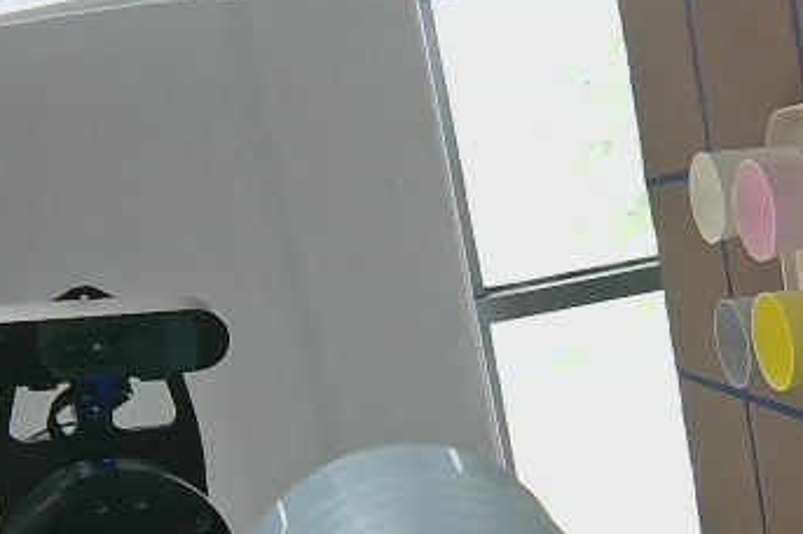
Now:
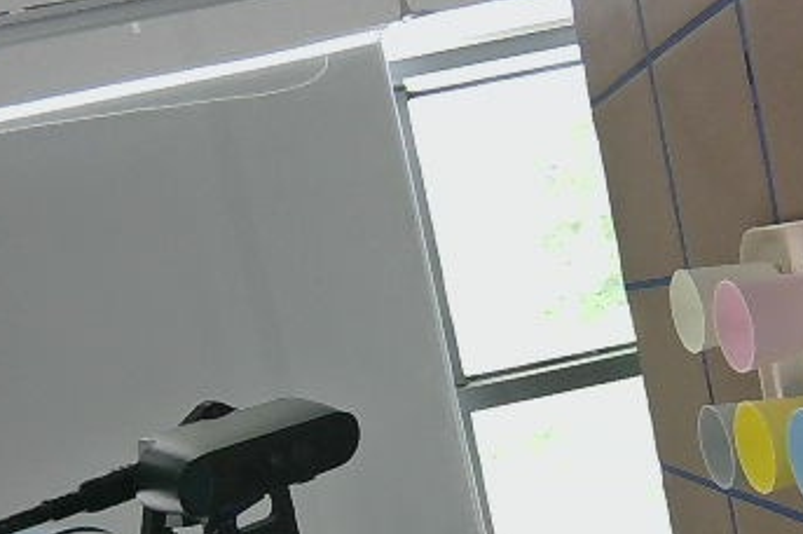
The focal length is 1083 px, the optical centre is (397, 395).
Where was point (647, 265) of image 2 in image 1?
[669, 157]
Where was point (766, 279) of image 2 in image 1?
[792, 160]
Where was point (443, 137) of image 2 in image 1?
[467, 36]
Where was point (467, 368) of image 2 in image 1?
[487, 279]
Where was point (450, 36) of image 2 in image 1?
out of view
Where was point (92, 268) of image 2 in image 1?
[102, 168]
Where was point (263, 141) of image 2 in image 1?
[278, 37]
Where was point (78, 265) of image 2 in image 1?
[88, 165]
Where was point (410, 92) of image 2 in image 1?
out of view
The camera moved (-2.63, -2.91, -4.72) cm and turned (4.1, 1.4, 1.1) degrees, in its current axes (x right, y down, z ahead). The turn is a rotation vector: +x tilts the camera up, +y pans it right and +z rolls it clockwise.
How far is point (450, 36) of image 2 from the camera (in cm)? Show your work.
Match in image 1: out of view, so can't triangulate
Depth by eye ≈ 231.3 cm
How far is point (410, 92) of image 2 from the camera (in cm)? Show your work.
Match in image 1: out of view, so can't triangulate
Depth by eye ≈ 236.4 cm
